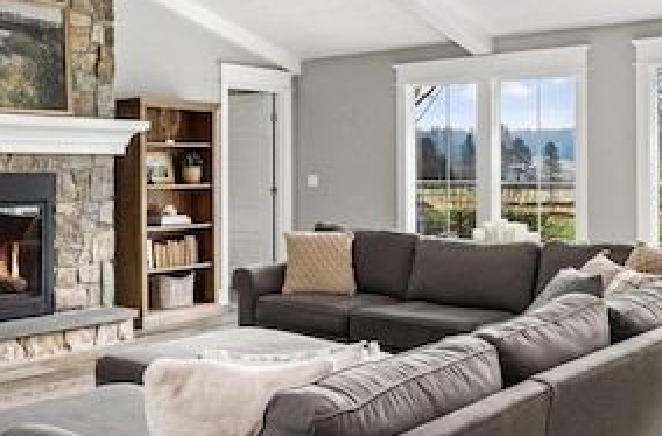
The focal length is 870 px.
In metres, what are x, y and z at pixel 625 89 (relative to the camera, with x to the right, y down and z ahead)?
(2.14, -0.95, 6.68)

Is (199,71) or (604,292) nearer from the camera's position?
(604,292)

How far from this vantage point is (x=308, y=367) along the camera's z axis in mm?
2029

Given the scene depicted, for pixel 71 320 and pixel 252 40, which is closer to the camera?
pixel 71 320

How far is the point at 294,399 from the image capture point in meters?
1.75

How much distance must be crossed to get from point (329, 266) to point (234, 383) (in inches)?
151

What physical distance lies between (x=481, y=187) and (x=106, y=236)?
3.14 metres

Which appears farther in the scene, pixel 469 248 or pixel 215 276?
pixel 215 276

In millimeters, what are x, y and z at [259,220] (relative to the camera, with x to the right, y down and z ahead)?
(-709, 19, 8480)

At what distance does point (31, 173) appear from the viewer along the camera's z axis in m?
5.64

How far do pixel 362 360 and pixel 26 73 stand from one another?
4117 millimetres

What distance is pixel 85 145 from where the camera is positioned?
590 centimetres

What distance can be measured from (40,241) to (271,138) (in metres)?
3.13

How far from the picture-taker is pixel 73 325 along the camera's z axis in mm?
5621

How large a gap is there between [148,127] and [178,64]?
3.82 feet

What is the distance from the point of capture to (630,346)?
267 cm

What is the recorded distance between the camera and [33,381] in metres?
4.93

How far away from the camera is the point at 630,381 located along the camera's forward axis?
260cm

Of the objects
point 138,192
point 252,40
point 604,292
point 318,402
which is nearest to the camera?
point 318,402

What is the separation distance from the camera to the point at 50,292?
581 cm

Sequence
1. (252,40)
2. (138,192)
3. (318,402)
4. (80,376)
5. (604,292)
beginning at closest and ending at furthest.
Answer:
(318,402) → (604,292) → (80,376) → (138,192) → (252,40)

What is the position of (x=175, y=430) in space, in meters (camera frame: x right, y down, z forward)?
(-0.35, 0.47, 1.95)

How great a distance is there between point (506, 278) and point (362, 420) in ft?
12.1
